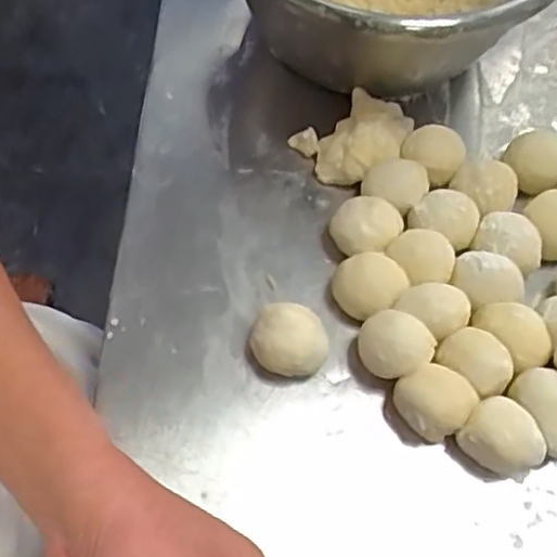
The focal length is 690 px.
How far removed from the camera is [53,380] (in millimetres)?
323

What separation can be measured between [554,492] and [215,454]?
0.195 metres

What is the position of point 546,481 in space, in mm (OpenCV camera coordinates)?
(152, 117, 405)

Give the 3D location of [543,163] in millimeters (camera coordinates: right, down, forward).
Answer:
(176, -77, 484)

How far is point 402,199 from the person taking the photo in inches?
18.11

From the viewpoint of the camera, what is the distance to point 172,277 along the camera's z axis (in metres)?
0.449

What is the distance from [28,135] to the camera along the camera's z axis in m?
1.812

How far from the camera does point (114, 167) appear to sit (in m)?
1.714

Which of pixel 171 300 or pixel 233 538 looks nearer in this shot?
pixel 233 538

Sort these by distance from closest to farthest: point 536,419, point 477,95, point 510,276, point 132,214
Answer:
point 536,419 → point 510,276 → point 132,214 → point 477,95

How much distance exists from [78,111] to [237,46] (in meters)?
1.321

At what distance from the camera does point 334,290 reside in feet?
1.448

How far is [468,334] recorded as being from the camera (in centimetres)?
41.5

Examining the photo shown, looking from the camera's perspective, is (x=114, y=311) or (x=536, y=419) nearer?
(x=536, y=419)

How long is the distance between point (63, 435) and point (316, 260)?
22.0 cm

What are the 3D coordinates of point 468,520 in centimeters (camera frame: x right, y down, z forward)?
(10.5, 13.6, 39.1)

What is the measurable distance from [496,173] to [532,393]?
0.147 metres

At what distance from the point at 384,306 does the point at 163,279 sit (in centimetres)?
14.3

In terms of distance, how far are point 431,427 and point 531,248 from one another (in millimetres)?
131

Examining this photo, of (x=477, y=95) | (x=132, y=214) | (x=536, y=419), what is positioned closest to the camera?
(x=536, y=419)

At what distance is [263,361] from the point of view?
1.352 feet

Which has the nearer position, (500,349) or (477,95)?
(500,349)

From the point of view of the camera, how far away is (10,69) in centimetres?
185.2
